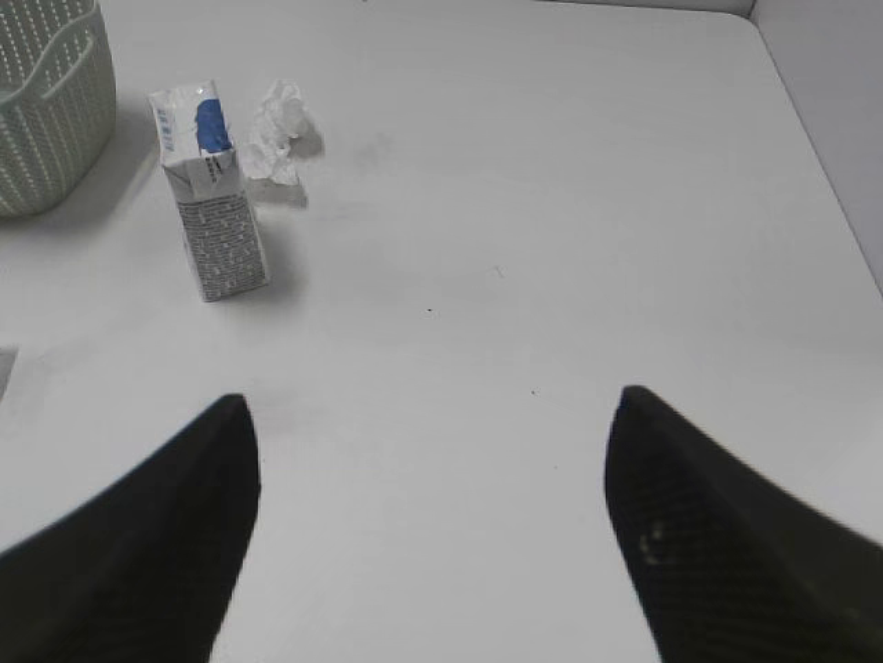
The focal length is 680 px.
Query: From the wrist camera's view, which side of the tissue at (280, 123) faces toward the gripper: right or left?
Result: right
Query: If the arm jogs its gripper a bit to the left in the camera image, does that move it away from or toward the tissue?
Result: toward
